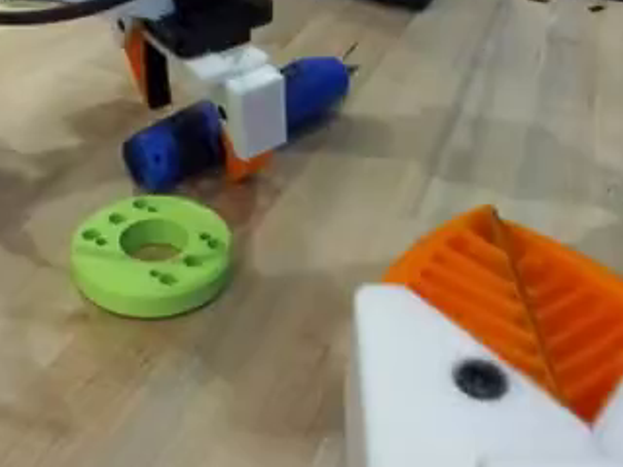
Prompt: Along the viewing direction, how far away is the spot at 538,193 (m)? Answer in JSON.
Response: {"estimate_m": 0.513}

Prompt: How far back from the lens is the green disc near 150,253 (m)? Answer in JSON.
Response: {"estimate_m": 0.415}

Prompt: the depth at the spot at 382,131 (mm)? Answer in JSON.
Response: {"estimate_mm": 563}

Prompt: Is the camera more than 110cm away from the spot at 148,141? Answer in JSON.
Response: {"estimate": false}

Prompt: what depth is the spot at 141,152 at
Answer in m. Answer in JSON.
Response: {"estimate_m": 0.452}

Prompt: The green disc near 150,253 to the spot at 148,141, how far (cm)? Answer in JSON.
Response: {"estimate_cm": 8.0}

